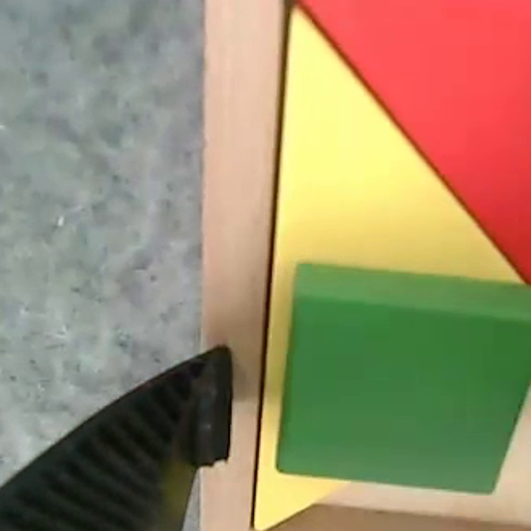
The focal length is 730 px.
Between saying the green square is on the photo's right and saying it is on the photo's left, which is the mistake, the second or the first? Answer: the second
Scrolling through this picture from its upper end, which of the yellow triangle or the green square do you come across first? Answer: the yellow triangle
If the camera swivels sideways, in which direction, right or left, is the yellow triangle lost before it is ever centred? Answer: left
